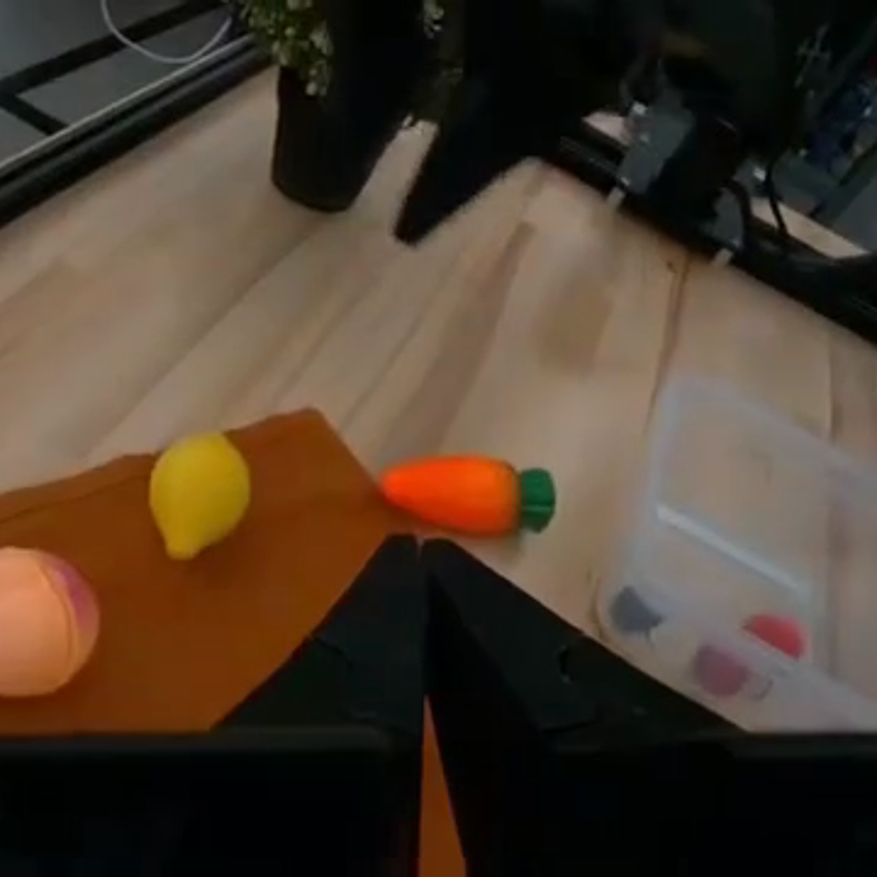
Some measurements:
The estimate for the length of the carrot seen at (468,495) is 0.087 meters.
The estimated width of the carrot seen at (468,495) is 0.037 meters.
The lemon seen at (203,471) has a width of 0.044 meters.
